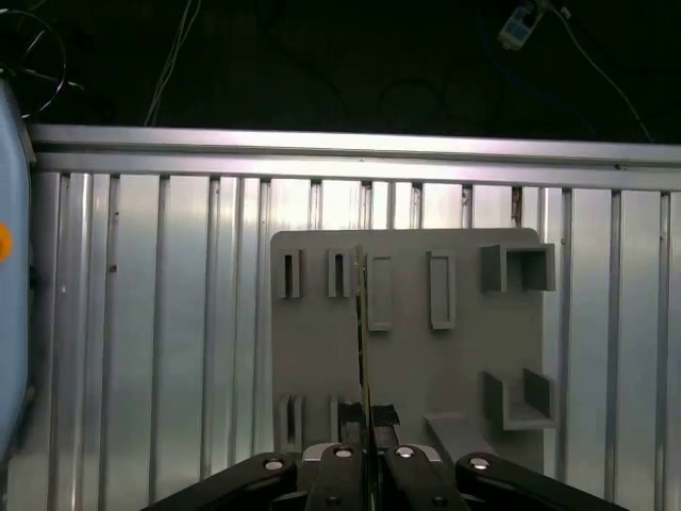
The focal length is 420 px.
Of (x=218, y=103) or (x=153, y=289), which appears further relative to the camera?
(x=218, y=103)

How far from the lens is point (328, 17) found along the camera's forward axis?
117.7 cm

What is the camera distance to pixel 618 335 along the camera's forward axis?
1.087 feet

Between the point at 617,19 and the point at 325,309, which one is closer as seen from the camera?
the point at 325,309

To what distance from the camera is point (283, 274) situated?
0.996ft

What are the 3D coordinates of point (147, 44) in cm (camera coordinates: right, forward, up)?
(-54.7, 118.0, 61.4)

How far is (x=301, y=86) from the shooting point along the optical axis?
1175 millimetres

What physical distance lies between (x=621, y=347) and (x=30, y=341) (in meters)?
0.449

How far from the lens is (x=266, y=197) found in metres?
0.337

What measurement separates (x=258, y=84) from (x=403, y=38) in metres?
0.430

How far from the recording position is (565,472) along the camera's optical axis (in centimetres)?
32.7

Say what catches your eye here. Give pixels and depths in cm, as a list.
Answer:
- grey plastic tray [469,350]: 32.2 cm

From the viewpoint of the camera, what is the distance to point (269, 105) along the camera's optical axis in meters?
1.174

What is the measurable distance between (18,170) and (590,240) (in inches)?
16.90

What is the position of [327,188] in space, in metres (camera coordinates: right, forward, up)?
(-0.010, 0.333, 0.057)

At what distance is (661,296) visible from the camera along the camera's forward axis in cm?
33.3

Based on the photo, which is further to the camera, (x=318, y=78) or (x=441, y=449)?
(x=318, y=78)

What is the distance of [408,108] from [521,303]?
0.970m
